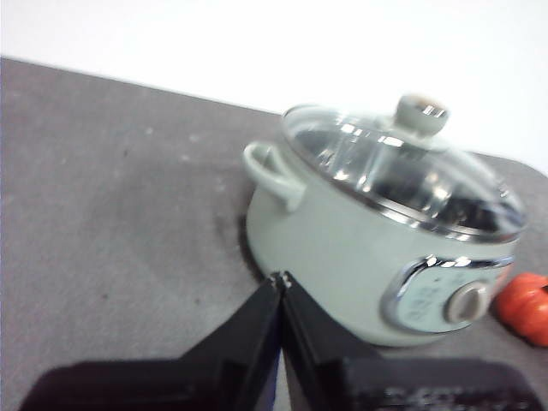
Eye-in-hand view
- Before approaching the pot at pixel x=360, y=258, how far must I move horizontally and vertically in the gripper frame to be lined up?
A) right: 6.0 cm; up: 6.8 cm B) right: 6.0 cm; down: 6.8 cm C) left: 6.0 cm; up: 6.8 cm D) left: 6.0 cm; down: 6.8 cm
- B)
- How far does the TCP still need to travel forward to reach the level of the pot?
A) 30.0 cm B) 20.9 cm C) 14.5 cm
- C)
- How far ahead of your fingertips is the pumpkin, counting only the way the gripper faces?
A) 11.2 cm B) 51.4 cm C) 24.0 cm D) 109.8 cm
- C)
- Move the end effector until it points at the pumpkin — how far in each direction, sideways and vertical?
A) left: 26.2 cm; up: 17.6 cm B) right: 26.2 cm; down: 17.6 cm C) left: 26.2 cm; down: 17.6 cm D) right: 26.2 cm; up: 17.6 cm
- B)
